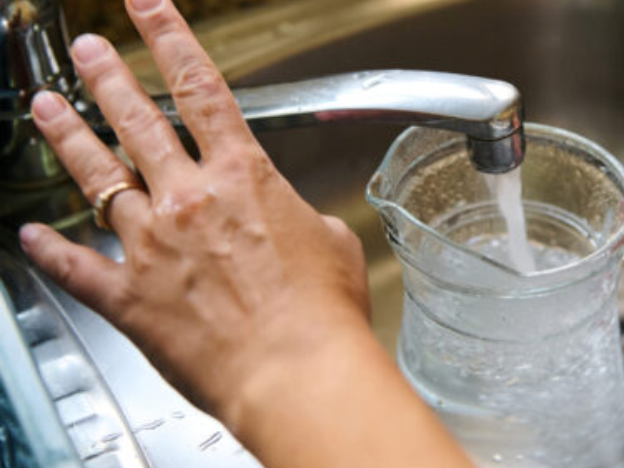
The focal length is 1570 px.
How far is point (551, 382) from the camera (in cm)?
67.9
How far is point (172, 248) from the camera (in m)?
0.599
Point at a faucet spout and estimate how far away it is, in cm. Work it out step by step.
Location: (391, 107)
Endpoints: (92, 120), (521, 117)
Size in pixels = √((521 − 92)² + (120 − 117)²) = 429 px
Physical size ≈ 17.5 cm
Distance = focal length × physical size / size in pixels = 1570 × 17.5 / 429 = 64.0 cm
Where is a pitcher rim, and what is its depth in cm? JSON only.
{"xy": [493, 262], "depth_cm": 62.7}
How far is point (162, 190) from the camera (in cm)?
60.9
